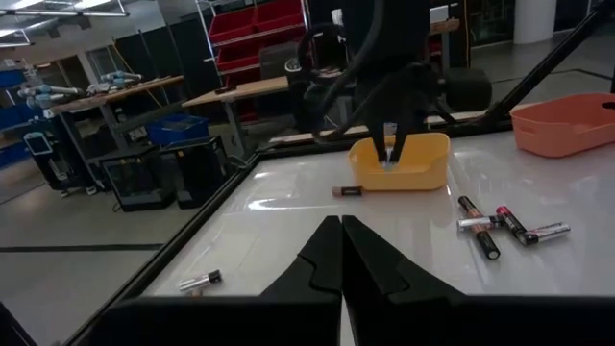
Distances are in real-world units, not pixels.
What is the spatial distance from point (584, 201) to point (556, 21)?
19.516 ft

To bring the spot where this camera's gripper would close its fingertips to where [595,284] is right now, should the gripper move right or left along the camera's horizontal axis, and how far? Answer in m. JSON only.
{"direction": "right", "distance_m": 0.243}

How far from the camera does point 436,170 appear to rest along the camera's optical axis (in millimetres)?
458

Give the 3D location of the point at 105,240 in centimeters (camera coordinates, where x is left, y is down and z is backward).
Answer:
(156.6, 49.7, -236.2)

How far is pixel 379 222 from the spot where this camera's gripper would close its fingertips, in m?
0.333

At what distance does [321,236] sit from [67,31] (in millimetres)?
5871

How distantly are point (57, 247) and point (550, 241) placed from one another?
3120 mm

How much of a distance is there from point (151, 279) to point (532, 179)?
0.548 m

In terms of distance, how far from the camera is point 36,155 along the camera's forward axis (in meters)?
3.313

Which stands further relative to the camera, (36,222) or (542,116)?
(36,222)

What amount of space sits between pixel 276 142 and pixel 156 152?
7.328 ft

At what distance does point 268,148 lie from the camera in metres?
0.801

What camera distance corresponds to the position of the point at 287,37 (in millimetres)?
3644

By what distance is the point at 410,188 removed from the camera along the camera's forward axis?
0.482 metres

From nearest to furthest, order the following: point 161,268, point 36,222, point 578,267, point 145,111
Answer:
point 578,267
point 161,268
point 36,222
point 145,111

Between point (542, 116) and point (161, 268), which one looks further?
point (542, 116)

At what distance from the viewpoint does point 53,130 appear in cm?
322.3

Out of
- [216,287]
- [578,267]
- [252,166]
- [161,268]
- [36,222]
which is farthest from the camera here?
[36,222]

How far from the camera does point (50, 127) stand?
3.218 metres

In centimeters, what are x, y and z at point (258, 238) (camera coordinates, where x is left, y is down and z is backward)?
(7.3, 9.1, -45.2)

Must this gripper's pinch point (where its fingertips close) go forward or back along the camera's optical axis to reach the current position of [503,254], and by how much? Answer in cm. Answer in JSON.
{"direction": "forward", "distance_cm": 21.8}

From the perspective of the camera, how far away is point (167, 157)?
2.574 m

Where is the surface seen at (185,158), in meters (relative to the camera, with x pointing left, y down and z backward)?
(0.995, -0.143, -2.499)

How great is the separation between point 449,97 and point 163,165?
2.768 m

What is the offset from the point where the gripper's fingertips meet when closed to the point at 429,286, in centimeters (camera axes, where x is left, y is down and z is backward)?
(-1.3, 0.2, 5.0)

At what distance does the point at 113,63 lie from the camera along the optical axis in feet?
14.758
